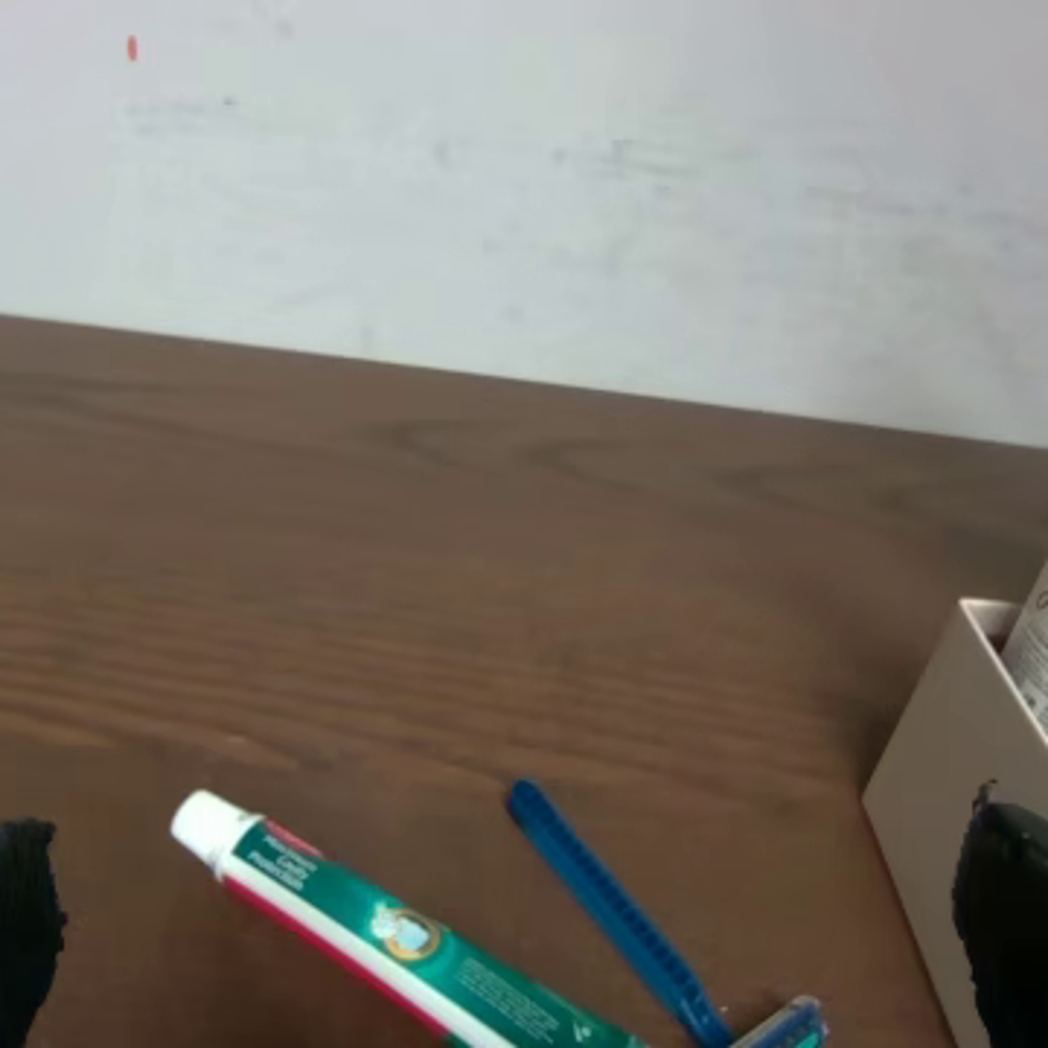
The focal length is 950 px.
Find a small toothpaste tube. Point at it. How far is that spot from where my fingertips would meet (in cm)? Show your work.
Where the fingertips would meet: pixel (481, 861), depth ≈ 9.5 cm
Small toothpaste tube: pixel (478, 1002), depth ≈ 24.3 cm
Forward = object depth - fingertip depth = 24.3 - 9.5 = 14.8 cm
Right of the fingertips ≈ -0.2 cm
Down from the fingertips ≈ 8.9 cm
Total distance = sqrt(forward^2 + right^2 + down^2) = sqrt(14.8^2 + (-0.2)^2 + 8.9^2) = 17.3 cm
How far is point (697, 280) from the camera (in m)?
0.58
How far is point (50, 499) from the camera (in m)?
0.43
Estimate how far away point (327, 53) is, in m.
0.51
